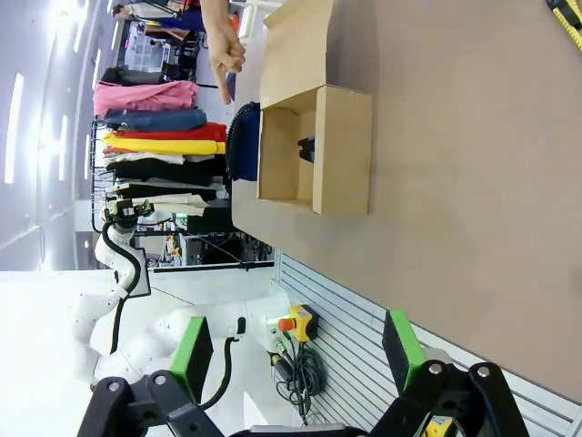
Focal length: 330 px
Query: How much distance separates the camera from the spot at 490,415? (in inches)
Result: 2.8 inches
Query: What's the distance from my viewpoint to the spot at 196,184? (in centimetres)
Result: 195.1 centimetres
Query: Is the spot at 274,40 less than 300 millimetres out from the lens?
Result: no
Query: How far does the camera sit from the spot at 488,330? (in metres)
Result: 0.297 metres
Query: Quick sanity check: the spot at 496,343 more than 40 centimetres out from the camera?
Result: no
